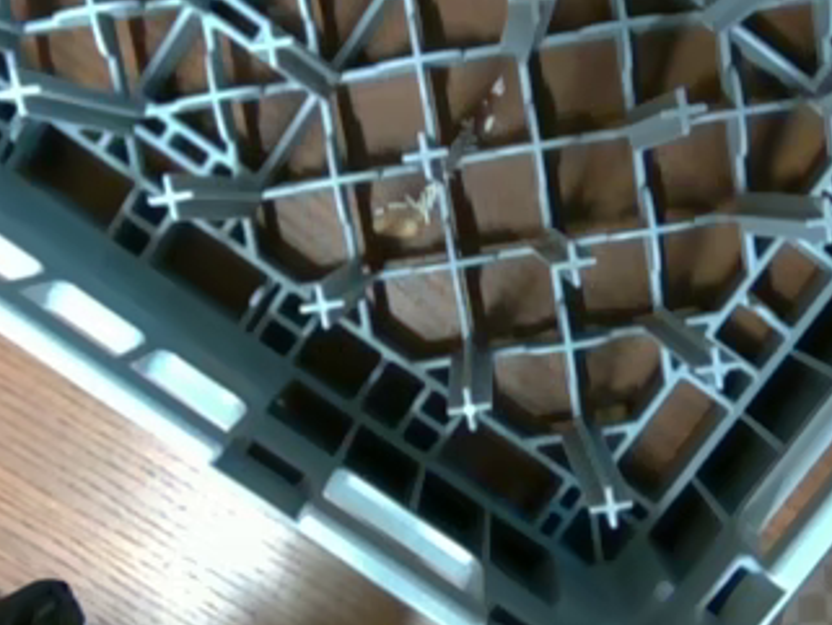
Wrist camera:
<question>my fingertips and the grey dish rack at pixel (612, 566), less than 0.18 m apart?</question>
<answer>No</answer>
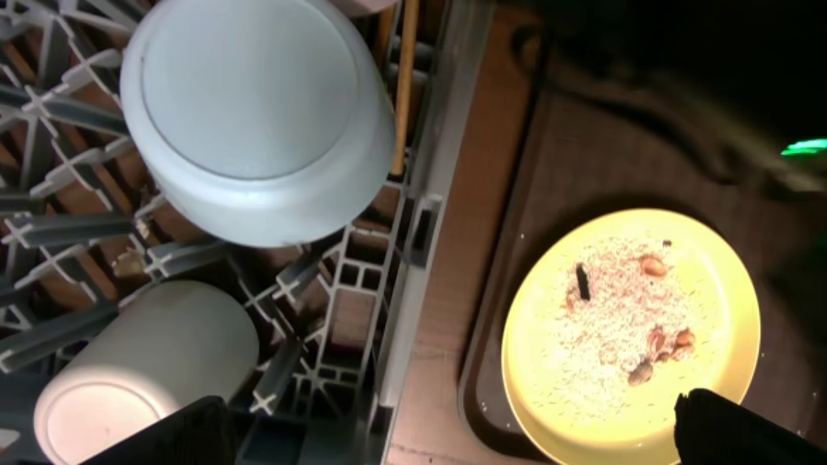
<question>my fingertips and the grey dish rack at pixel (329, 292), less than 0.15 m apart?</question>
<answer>No</answer>
